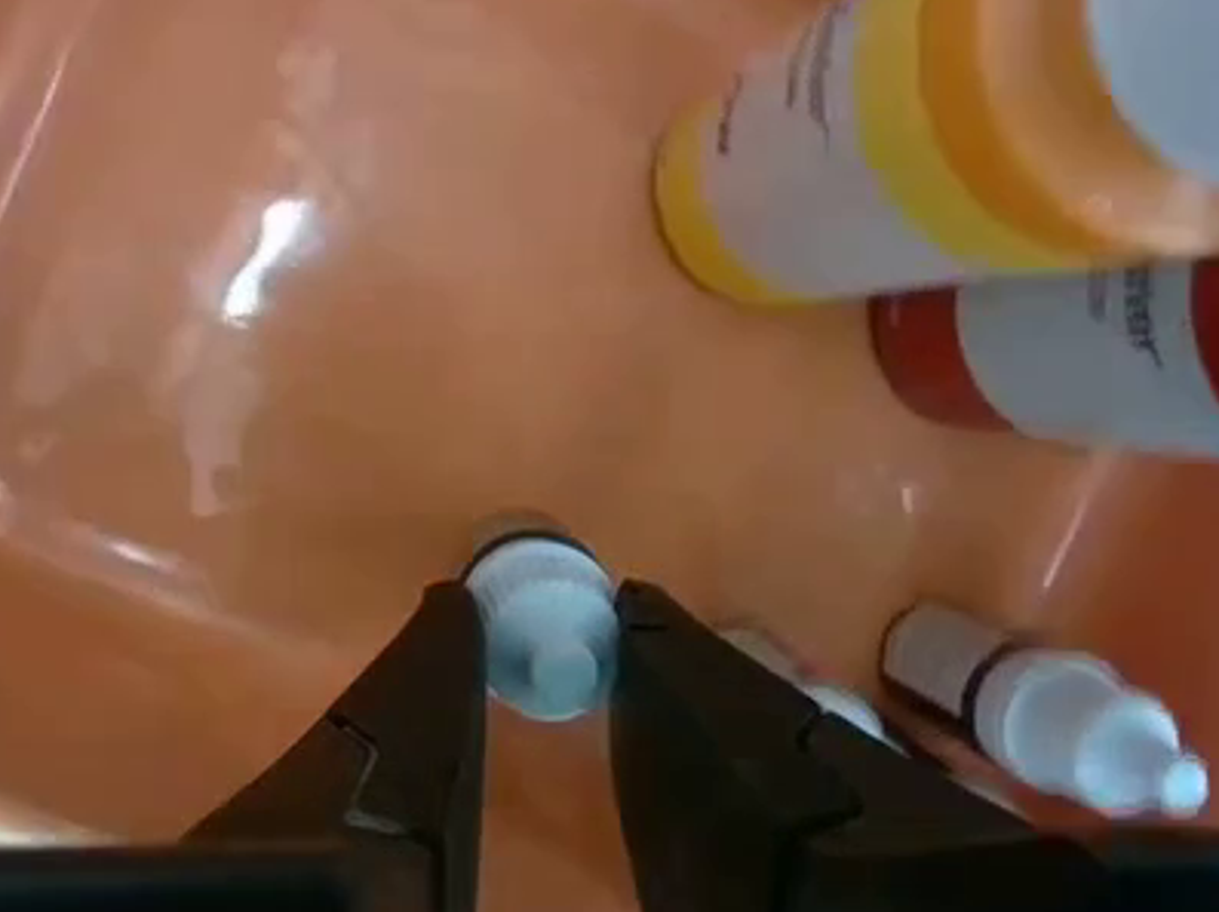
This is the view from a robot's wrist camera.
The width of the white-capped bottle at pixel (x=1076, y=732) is 17mm.
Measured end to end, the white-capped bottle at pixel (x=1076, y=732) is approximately 46mm.
